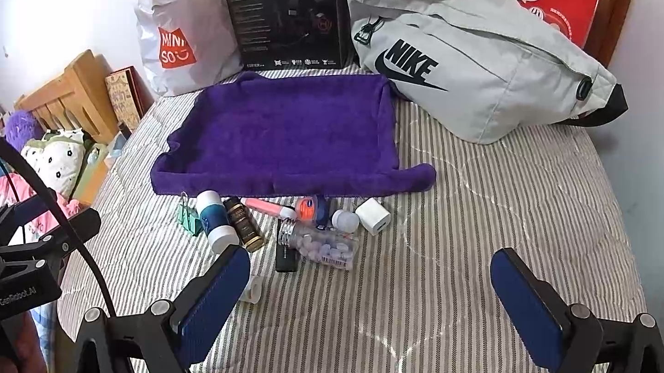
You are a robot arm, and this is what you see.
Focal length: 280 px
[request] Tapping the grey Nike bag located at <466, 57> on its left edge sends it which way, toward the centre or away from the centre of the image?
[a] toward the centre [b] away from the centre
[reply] [b] away from the centre
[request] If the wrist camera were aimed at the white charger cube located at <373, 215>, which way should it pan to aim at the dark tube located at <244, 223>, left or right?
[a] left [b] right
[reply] [a] left
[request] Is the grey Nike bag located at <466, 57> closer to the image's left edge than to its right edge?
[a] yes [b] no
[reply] [b] no
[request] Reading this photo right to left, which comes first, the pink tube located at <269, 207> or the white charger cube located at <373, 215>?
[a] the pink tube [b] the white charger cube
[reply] [b] the white charger cube
